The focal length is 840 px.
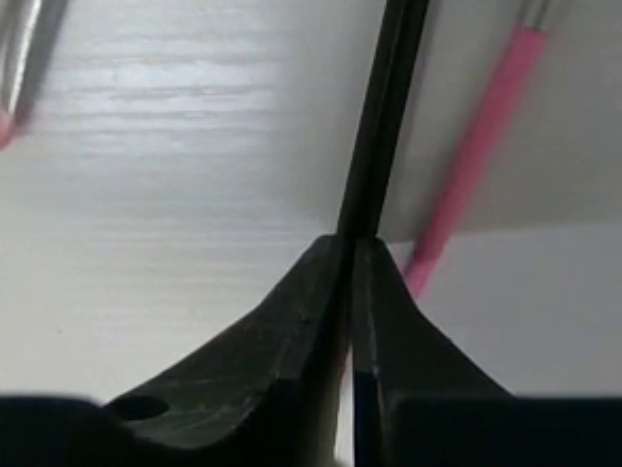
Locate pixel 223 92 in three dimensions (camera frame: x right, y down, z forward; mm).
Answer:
(-15, -24, 143)

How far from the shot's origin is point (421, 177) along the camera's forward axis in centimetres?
14.7

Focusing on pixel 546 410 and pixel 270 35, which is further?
pixel 270 35

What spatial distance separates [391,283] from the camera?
0.12m

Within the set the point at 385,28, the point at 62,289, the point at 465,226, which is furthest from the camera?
the point at 62,289

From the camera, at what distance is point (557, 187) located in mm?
145

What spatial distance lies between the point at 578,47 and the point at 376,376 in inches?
2.83

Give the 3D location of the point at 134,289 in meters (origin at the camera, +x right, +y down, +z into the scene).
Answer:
(-0.035, 0.011, 0.171)

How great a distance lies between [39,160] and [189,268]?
3.5cm

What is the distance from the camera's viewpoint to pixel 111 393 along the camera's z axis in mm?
189

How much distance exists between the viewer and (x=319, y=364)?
0.310ft

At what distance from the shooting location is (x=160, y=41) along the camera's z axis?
0.455ft

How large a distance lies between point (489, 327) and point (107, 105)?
84 mm

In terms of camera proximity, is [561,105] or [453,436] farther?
[561,105]

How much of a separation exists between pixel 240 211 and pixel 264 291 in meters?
0.02

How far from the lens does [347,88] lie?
0.457 ft

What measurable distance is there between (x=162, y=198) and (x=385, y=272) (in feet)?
0.17

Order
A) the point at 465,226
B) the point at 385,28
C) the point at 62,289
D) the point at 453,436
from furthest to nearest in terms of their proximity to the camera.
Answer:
the point at 62,289
the point at 465,226
the point at 385,28
the point at 453,436

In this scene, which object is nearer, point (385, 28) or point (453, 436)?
point (453, 436)

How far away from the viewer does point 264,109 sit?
0.471 ft

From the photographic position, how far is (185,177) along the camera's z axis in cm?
15.4

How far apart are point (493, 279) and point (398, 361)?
0.239 ft

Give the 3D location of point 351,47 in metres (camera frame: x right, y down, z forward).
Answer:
(0.007, -0.031, 0.135)
